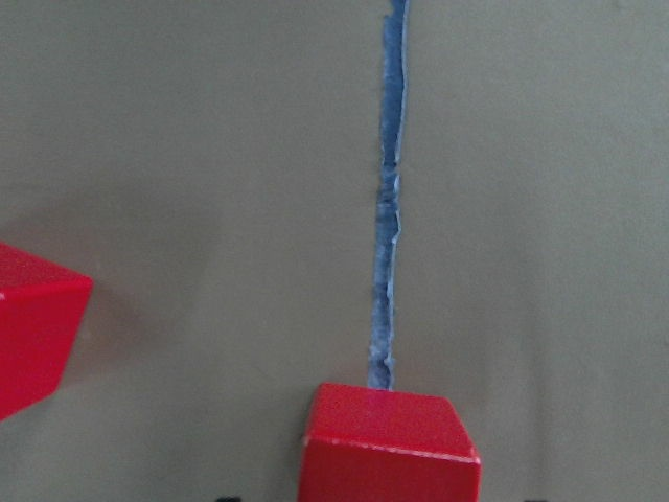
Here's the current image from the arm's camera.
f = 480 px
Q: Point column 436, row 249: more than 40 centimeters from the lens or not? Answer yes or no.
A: no
